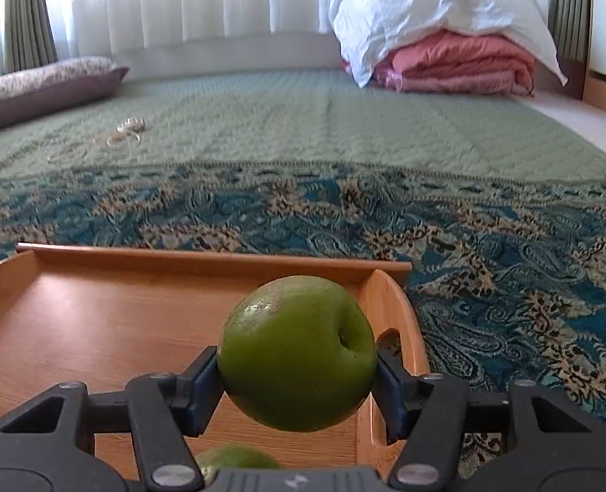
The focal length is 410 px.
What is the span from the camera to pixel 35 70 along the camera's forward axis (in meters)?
1.136

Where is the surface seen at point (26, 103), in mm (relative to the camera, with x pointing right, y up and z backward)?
(-900, 469, -1092)

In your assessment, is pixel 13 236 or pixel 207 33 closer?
pixel 13 236

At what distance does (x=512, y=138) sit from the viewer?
2.482 feet

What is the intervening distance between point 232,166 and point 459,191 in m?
0.320

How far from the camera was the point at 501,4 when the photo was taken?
3.471 ft

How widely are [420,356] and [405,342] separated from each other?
0.060 feet

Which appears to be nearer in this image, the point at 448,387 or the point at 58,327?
the point at 448,387

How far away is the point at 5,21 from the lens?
1.195 metres

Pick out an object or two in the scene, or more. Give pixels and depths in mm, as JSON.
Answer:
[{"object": "green apple", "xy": [296, 352], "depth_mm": 109}]

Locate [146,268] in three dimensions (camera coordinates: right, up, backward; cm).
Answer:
(-13.8, -1.9, -35.0)

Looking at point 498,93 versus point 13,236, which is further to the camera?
point 498,93

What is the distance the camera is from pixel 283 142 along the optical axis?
0.714 meters

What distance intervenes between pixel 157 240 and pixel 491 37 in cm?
117.9

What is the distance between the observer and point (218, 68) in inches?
61.10

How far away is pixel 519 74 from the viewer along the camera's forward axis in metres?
1.135

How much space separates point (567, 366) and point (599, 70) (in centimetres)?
145.7

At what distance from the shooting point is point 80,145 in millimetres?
757
